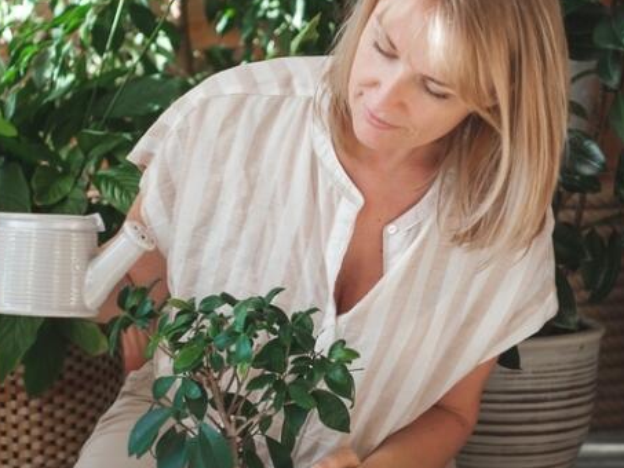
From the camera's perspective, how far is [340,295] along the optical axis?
1.92 m

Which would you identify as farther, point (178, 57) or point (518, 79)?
point (178, 57)

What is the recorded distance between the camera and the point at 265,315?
156 cm

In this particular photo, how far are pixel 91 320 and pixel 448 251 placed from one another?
58 cm

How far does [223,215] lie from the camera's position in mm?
1907

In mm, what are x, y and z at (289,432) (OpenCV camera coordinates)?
(-21, 192, 1576)

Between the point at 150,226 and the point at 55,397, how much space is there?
23.8 inches

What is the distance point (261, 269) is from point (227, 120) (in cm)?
18

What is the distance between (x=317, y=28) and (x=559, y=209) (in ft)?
1.75

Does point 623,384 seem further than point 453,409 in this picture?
Yes

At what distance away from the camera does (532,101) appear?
1741 mm

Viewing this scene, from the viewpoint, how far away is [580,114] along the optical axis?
2.37 metres

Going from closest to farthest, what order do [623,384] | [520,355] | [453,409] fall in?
[453,409] → [520,355] → [623,384]

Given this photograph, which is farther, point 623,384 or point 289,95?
point 623,384

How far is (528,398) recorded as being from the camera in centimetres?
242

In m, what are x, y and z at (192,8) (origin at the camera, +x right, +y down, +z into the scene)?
(-0.23, -0.44, 3.20)

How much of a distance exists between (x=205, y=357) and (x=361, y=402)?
14.3 inches

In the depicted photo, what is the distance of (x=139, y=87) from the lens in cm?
234

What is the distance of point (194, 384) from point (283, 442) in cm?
12

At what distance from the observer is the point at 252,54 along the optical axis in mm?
2674

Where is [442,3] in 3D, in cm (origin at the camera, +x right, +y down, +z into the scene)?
(13, -24, 167)

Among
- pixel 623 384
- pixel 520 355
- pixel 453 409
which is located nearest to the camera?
pixel 453 409

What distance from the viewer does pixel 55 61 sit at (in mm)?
2498
